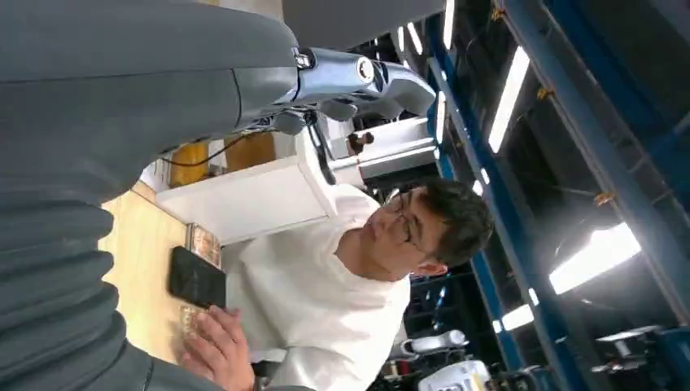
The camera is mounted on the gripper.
[INFO] proximity winner the spot at (329, 321) vs the spot at (215, 178): the spot at (215, 178)
[INFO] the spot at (364, 335) distance to camera: 26.3 inches
[INFO] the spot at (312, 42) depth: 21.1 inches
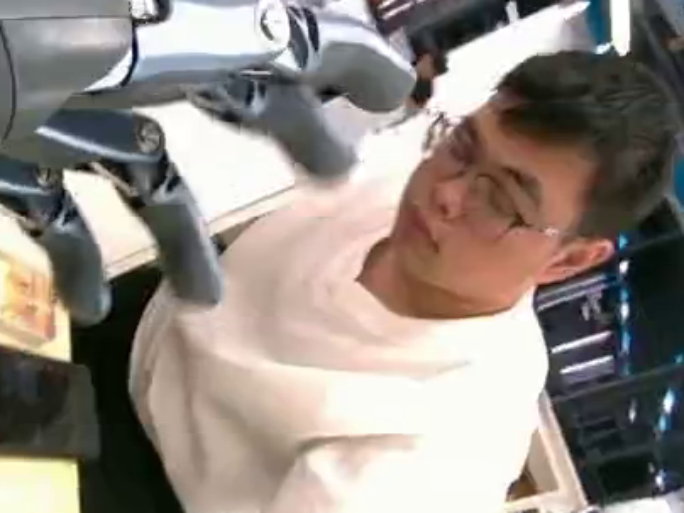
[INFO] the spot at (454, 380) distance to camera: 22.9 inches
[INFO] the spot at (442, 364) depth: 23.0 inches
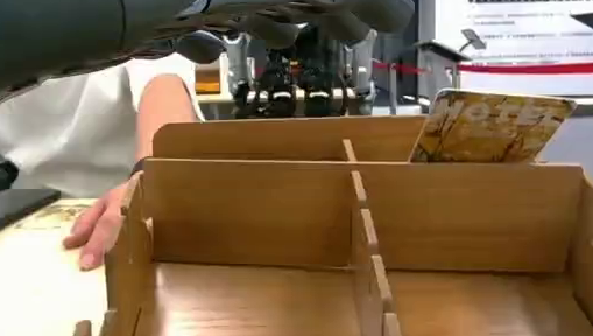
[INFO] the spot at (235, 208) distance to camera: 9.5 inches
[INFO] the spot at (407, 200) depth: 9.3 inches
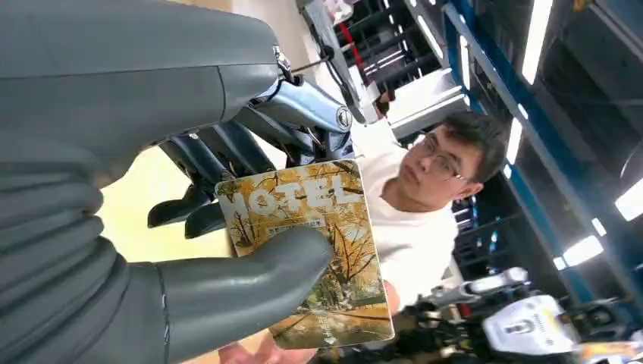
[INFO] the spot at (492, 293) distance to camera: 65.8 inches
[INFO] the spot at (431, 309) depth: 73.6 inches
